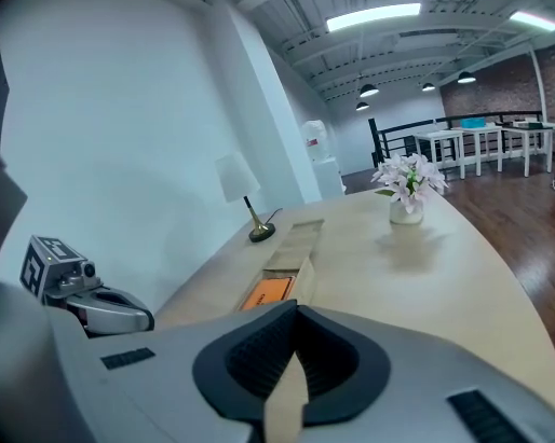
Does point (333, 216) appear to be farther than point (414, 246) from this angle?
Yes

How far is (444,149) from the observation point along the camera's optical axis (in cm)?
194.9

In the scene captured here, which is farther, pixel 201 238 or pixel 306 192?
pixel 306 192

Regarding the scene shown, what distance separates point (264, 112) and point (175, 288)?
46.94 inches

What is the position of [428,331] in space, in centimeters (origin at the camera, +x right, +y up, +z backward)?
(23.0, -17.7, -16.2)

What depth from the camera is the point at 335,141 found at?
4.989 meters

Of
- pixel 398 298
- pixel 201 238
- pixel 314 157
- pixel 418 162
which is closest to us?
pixel 398 298

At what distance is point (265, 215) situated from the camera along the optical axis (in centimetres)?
104.1

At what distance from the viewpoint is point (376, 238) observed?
0.414 meters

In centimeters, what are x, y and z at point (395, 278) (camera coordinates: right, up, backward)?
(24.5, -12.3, -27.9)

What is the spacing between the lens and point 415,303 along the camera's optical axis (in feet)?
0.699

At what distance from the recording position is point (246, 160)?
3.741 ft

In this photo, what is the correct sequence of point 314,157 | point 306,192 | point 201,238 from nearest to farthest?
point 201,238, point 306,192, point 314,157

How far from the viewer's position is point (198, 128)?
815 mm

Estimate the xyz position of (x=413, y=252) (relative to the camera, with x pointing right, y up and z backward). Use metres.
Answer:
(0.321, -0.077, -0.308)

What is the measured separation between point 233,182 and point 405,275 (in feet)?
2.057

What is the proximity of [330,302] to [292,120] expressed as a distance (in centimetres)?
152.7

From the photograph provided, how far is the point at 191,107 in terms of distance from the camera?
77.9 cm

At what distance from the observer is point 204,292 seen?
540mm

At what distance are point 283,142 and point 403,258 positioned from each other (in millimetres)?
1073

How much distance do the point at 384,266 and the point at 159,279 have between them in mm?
772

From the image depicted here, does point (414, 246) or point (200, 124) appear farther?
point (200, 124)

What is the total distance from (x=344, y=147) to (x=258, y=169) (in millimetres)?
4892
